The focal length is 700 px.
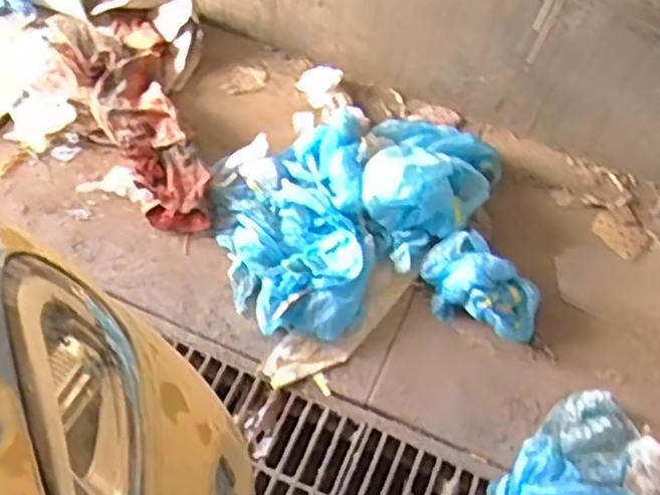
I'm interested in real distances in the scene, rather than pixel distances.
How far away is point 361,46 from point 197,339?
0.897 m

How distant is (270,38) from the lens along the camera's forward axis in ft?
6.649

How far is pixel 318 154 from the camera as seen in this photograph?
5.604 feet

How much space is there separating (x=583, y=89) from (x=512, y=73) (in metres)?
0.181

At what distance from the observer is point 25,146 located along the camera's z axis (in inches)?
73.03

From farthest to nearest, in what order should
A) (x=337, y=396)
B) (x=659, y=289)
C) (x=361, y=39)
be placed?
(x=361, y=39), (x=659, y=289), (x=337, y=396)

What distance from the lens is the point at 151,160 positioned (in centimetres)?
176.3

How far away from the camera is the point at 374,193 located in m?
1.635

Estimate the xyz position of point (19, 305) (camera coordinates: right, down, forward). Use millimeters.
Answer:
(-310, 58, 696)

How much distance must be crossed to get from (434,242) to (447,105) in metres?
0.452

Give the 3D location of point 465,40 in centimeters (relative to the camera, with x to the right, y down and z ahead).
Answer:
(33.4, -51.0, 171.5)

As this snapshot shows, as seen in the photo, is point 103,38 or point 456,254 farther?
point 103,38

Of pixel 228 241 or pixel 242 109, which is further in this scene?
pixel 242 109

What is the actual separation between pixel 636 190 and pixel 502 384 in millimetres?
665

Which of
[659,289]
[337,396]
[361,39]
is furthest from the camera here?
[361,39]

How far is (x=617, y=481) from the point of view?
1425 millimetres

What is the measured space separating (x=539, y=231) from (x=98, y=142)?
1178mm

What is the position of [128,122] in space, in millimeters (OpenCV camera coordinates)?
(-524, -324, 1807)

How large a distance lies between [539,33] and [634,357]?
77.5 cm

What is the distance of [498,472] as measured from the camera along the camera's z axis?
1.448 meters

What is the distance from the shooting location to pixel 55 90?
191.2 centimetres

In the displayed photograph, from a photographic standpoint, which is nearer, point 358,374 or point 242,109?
point 358,374

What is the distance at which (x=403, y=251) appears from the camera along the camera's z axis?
1.623 metres
